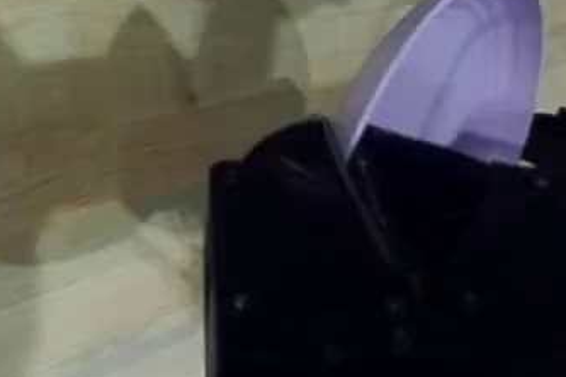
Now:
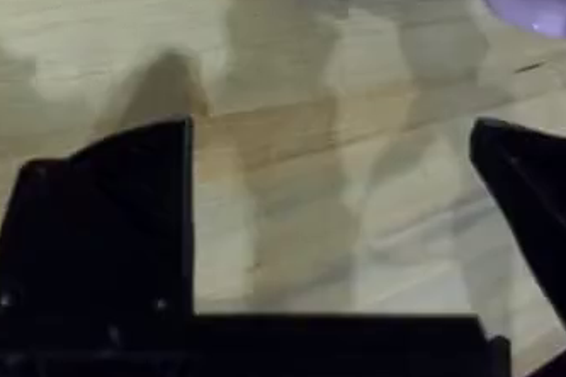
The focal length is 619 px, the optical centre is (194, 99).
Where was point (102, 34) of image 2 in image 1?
[82, 27]
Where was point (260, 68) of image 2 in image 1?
[249, 55]
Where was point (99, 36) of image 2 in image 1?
[78, 29]
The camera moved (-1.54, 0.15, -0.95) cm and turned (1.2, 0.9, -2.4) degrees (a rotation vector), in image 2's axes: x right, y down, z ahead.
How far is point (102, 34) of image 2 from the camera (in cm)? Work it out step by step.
Match in image 1: (82, 27)
Lens distortion: small
Corrected for the turn = (82, 27) rotated by (-1.2, -0.9, 2.4) degrees = (75, 35)
Disparity in x = 75 - 102 = -27 px
Pixels from centre = 75 - 194 = -119 px
Depth = (focal length * move right - pixels from centre * move ahead) / disparity = (619 * (-1.54) - (-119) * (-0.95)) / (-27) = (-953.26 - 113.05) / (-27) = -1066.31 / (-27) = 39.5 cm
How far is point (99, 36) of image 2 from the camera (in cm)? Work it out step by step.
Match in image 1: (78, 29)
Lens distortion: small
Corrected for the turn = (78, 29) rotated by (-1.2, -0.9, 2.4) degrees = (71, 37)
Disparity in x = 71 - 99 = -28 px
Pixels from centre = 71 - 194 = -123 px
Depth = (focal length * move right - pixels from centre * move ahead) / disparity = (619 * (-1.54) - (-123) * (-0.95)) / (-28) = (-953.26 - 116.85) / (-28) = -1070.11 / (-28) = 38.2 cm
